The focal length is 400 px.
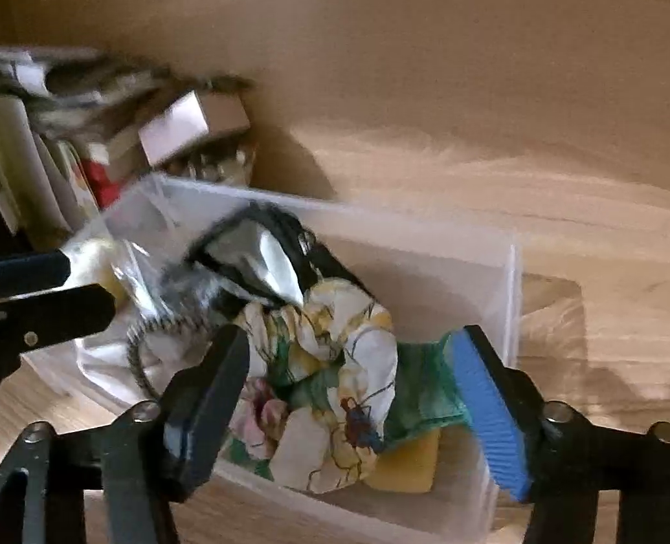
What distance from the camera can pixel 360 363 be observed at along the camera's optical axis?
148mm

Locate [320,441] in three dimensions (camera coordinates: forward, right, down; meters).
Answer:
(0.131, -0.006, 0.059)

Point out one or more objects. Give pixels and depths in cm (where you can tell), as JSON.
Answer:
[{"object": "floral scrunchie", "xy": [328, 377], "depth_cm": 15.0}, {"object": "yellow sponge", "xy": [406, 467], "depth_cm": 15.1}, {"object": "clear plastic bin", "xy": [506, 299]}]

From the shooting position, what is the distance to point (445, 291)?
0.225 m

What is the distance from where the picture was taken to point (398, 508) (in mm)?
159

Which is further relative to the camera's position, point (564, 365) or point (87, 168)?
point (87, 168)

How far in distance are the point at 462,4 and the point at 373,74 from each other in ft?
0.278

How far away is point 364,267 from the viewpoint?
0.771ft

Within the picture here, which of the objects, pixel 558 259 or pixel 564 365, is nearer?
pixel 564 365

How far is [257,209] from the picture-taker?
7.56 inches

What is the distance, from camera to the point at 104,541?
0.464 feet

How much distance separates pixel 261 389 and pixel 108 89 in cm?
25.3

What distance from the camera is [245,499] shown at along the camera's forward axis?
0.165m

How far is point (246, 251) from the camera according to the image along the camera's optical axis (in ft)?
0.664

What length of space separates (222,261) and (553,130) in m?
0.247

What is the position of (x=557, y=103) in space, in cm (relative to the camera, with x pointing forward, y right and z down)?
(23.8, 16.0, -11.9)

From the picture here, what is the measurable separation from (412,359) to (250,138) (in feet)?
0.768
